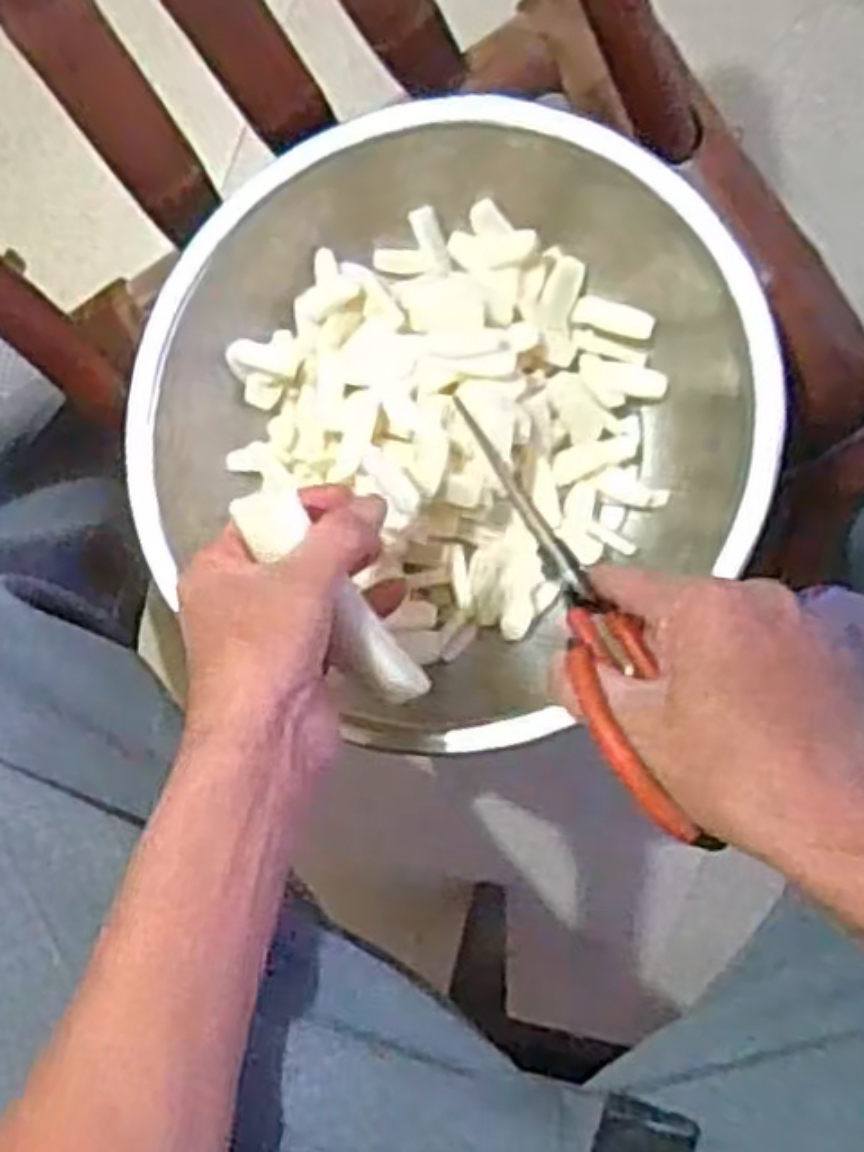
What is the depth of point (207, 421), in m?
0.60
